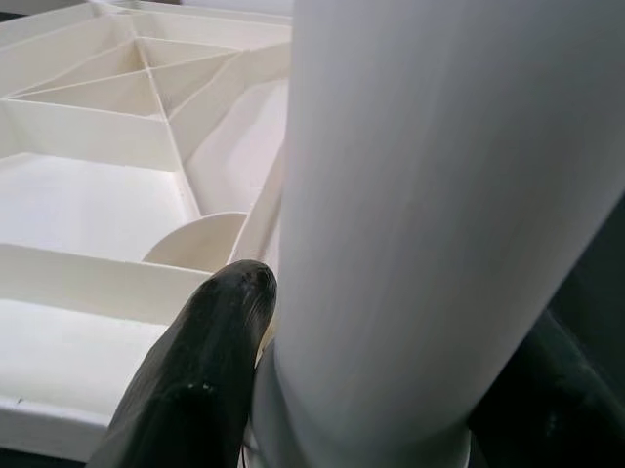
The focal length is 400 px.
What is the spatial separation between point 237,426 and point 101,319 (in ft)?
0.42

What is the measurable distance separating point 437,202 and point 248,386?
1.66 inches

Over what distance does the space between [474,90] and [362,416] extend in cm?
4.5

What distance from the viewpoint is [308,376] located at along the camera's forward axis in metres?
0.06

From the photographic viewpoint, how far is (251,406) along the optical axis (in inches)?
2.56

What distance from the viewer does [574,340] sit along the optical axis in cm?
6.1

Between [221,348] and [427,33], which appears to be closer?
[427,33]

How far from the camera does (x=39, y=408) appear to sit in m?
0.10

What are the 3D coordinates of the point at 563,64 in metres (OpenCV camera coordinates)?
(0.025, -0.017, 0.040)

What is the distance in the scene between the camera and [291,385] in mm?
62

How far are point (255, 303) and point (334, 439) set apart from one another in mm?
27

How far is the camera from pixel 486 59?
4.1 cm

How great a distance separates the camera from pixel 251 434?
0.214 ft

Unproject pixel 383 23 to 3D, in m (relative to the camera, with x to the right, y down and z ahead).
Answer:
(0.007, -0.022, 0.042)

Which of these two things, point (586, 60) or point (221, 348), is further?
point (221, 348)

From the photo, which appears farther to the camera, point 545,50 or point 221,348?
point 221,348

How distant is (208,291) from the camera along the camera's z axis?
0.240ft

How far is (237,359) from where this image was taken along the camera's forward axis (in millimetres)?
63

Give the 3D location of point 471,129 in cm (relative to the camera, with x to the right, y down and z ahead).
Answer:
(1.8, -1.1, 4.4)
